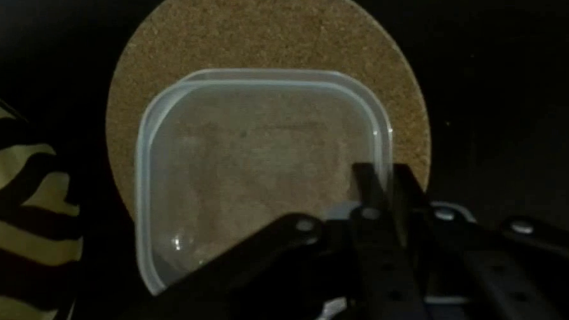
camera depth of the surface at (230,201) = 19.4 centimetres
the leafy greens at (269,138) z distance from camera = no leafy greens in view
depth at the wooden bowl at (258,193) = no wooden bowl in this image
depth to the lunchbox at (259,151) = 18.7 centimetres
